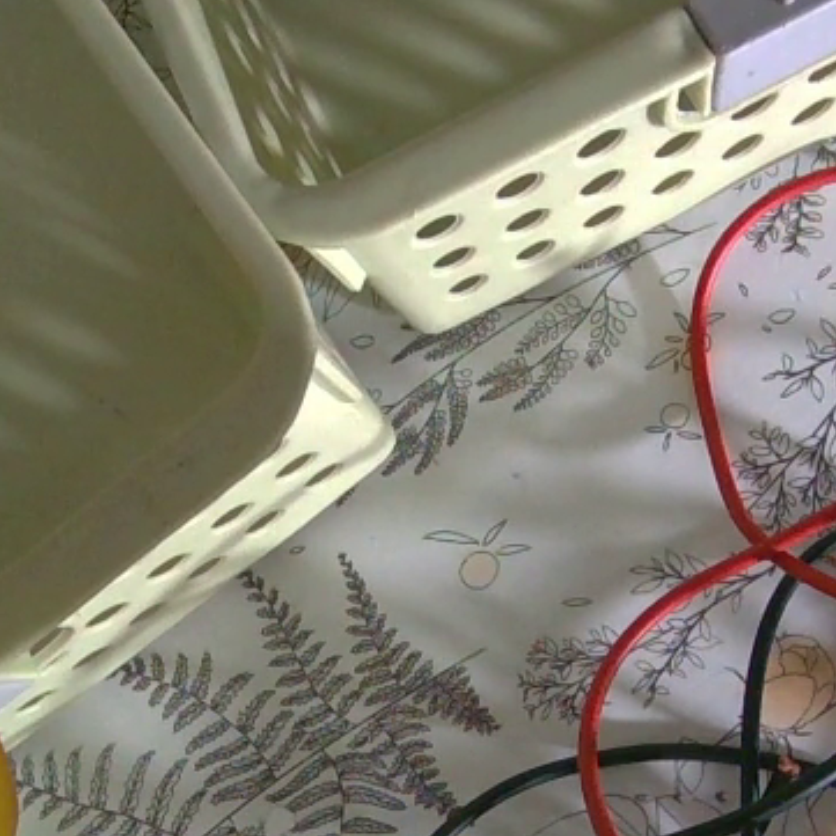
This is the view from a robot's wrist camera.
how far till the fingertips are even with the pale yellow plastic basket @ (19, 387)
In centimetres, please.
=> Around 13.0 cm
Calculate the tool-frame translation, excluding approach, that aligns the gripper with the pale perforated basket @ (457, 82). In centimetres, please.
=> 0.1 cm to the right, 5.5 cm up
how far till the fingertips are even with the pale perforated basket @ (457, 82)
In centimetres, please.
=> Around 15.5 cm
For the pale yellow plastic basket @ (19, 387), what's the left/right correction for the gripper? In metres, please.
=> 0.104 m to the left
